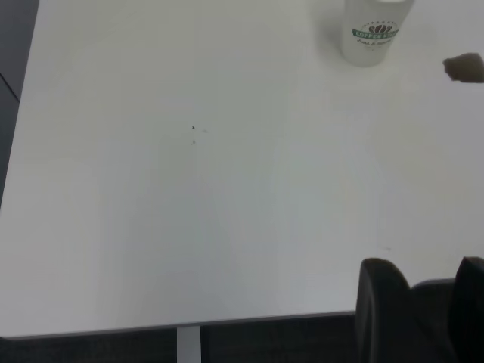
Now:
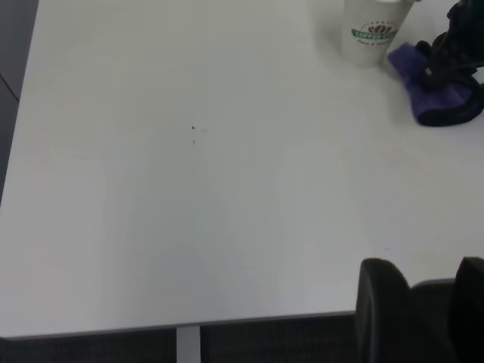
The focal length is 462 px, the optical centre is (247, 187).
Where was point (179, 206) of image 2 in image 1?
[179, 206]
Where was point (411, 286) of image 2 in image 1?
[411, 286]
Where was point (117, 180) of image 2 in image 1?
[117, 180]
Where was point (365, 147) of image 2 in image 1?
[366, 146]
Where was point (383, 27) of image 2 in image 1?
[383, 27]
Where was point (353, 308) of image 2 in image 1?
[353, 309]
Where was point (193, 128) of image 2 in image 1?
[193, 128]
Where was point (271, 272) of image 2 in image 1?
[271, 272]
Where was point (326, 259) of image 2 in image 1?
[326, 259]
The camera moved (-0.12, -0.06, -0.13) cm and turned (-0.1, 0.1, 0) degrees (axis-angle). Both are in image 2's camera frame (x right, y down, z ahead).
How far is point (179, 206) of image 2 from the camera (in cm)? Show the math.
Match in image 1: (179, 206)
Lens distortion: small
Corrected for the turn = (179, 206) rotated by (0.1, -0.1, 0) degrees = (178, 205)
Disparity in x = 178 - 179 = -1 px, too small to triangulate
Estimated depth: about 53.0 cm
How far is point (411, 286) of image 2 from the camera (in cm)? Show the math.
Match in image 1: (411, 286)
Lens distortion: small
Corrected for the turn = (411, 286) rotated by (0.1, -0.1, 0) degrees = (410, 285)
Disparity in x = 410 - 411 = -1 px, too small to triangulate
Estimated depth: about 48.6 cm
